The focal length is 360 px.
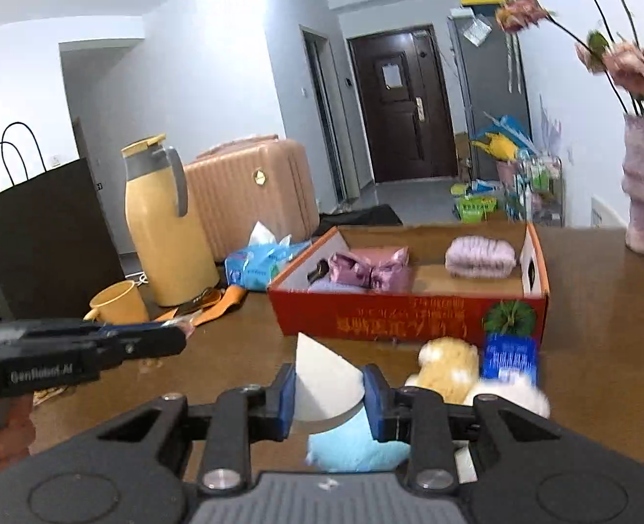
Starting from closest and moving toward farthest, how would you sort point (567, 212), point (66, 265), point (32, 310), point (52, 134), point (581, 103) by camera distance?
1. point (32, 310)
2. point (66, 265)
3. point (581, 103)
4. point (567, 212)
5. point (52, 134)

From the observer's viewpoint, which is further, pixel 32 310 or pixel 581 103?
pixel 581 103

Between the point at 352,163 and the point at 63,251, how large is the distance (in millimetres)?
3905

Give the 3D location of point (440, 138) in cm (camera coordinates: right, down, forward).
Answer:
(152.1, -161.6, 434.4)

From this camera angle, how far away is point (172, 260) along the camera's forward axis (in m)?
0.617

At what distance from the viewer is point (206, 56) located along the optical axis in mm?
2753

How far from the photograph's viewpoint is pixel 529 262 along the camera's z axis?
0.435 m

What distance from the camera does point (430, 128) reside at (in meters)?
4.353

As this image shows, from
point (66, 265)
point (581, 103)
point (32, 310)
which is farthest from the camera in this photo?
point (581, 103)

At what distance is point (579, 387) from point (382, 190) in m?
4.412

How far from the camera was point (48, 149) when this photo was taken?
212.4 cm

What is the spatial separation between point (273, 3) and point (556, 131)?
257.1cm

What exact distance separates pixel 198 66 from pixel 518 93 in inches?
108.42

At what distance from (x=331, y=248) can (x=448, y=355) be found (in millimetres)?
335

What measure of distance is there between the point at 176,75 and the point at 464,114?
132.45 inches

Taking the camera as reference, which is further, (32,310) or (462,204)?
(462,204)

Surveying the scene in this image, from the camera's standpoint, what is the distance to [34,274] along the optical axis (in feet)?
1.532

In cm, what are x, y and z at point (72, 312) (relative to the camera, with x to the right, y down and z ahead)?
(-44.6, 8.1, 53.1)

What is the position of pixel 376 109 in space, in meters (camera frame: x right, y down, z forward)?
(0.711, -2.042, 4.509)

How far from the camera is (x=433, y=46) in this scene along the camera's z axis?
3864mm

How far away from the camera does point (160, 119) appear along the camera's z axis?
317.7cm

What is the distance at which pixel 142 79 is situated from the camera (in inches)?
120.72

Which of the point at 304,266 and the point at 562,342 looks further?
the point at 304,266
